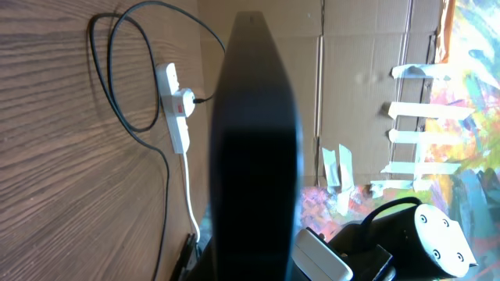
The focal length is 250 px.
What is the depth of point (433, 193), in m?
1.132
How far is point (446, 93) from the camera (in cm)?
98.7
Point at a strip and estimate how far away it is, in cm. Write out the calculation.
Position in the image: (427, 110)
Edges: (388, 110), (469, 114)
Span in pixels = √((469 - 388)² + (114 - 110)²) = 81 px
Actual span ≈ 33.4 cm
Depth = focal length × actual span / span in pixels = 250 × 33.4 / 81 = 103.1 cm
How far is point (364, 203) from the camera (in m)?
1.145
